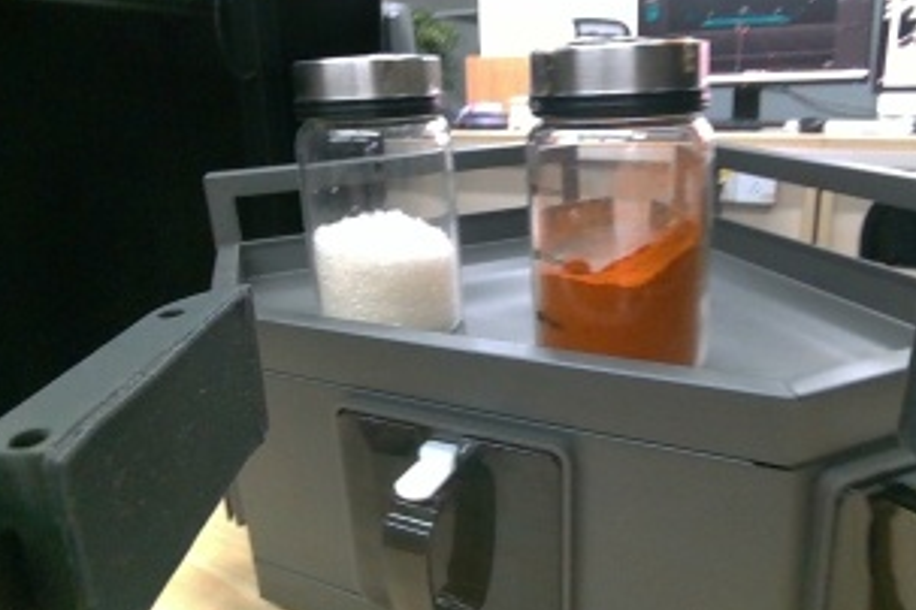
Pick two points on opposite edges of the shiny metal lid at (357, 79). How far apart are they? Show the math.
Real size ≈ 5.5 cm
Edges: (293, 84), (438, 74)
Size in pixels = √((438 - 293)² + (84 - 74)²) = 145 px
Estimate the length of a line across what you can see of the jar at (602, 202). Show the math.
Real size ≈ 5.8 cm
Edges: (530, 202), (708, 202)
Size in pixels = 708 - 530 = 178 px
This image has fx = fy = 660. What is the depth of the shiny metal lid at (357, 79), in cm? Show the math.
Depth = focal length × real size / size in pixels = 660 × 5.5 / 145 = 25.0 cm
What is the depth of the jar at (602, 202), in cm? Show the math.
Depth = focal length × real size / size in pixels = 660 × 5.8 / 178 = 21.5 cm
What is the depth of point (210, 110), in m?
1.593
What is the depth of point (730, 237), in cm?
37.6
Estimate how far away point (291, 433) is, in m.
0.226
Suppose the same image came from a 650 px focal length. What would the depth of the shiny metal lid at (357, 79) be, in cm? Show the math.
Depth = focal length × real size / size in pixels = 650 × 5.5 / 145 = 24.7 cm
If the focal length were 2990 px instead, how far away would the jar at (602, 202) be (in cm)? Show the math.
Depth = focal length × real size / size in pixels = 2990 × 5.8 / 178 = 97.4 cm
